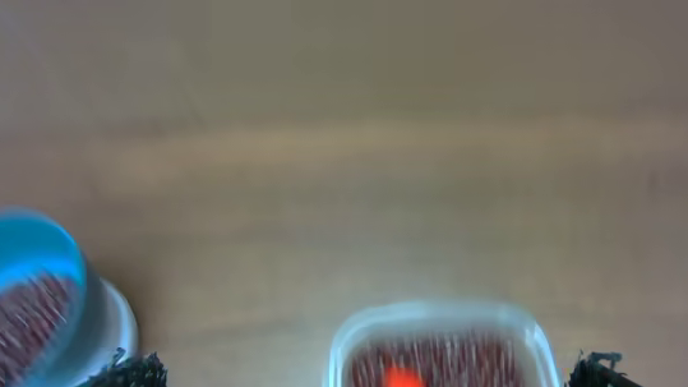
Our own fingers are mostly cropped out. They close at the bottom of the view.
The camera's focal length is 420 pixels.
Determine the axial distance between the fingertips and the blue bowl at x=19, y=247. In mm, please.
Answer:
roughly 240 millimetres
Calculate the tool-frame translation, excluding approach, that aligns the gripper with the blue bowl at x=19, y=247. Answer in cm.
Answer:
left: 30.2 centimetres; down: 9.1 centimetres
